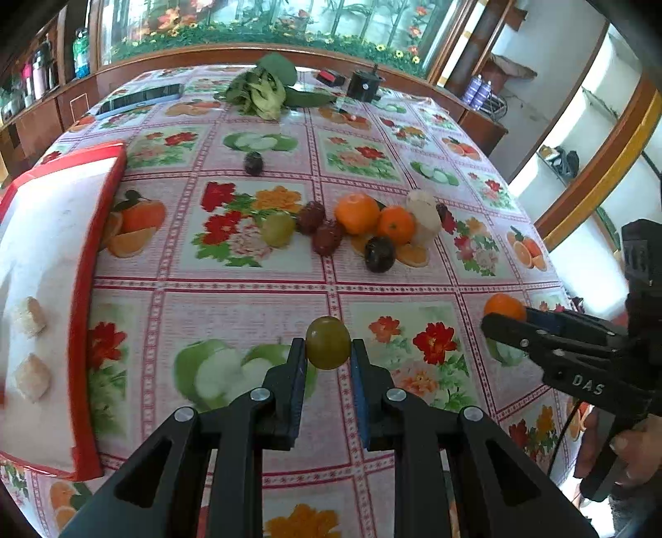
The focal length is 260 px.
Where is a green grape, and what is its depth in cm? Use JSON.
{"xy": [279, 224], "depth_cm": 17.7}
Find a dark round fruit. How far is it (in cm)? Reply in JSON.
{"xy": [380, 249], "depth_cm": 18.7}
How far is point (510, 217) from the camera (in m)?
0.319
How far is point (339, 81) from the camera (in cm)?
43.4
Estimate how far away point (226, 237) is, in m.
0.180
